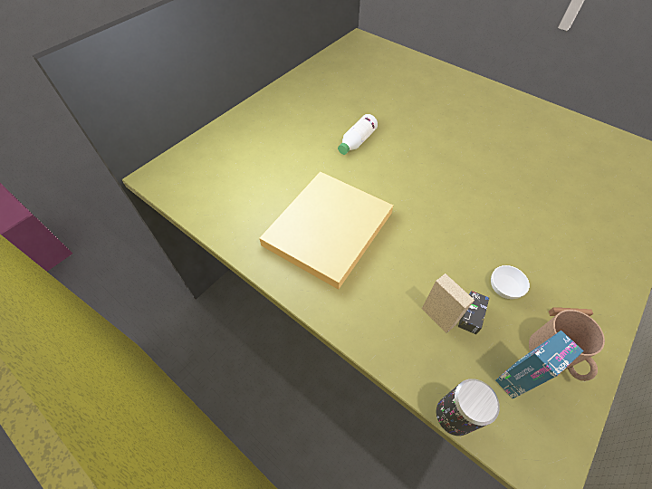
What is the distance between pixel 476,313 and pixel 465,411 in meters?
0.233 meters
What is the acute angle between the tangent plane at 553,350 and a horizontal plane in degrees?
0°
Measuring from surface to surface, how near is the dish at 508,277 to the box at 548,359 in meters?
0.123 meters
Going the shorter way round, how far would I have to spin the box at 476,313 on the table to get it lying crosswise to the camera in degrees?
64°
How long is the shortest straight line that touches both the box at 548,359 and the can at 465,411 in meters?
0.073 meters
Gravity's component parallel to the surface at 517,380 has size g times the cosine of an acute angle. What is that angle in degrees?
0°
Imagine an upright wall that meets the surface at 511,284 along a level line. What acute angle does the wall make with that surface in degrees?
90°
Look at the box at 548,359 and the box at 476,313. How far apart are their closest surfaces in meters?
0.081 meters
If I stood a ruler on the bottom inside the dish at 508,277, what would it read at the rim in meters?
0.024 meters
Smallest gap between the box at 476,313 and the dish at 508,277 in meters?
0.033 meters
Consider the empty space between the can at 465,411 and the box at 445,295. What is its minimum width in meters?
0.119 meters
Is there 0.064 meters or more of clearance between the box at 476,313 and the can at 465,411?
yes
